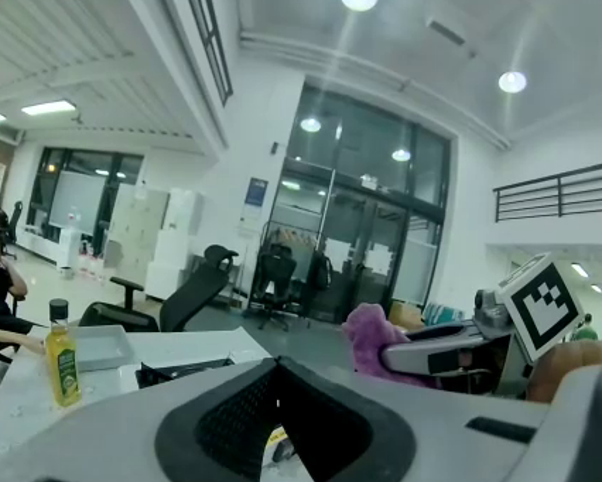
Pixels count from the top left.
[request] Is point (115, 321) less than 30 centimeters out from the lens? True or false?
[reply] False
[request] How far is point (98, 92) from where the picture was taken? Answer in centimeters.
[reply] 176.4 centimeters
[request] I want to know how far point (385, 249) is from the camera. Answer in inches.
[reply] 157.7 inches
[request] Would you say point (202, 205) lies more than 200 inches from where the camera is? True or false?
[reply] False
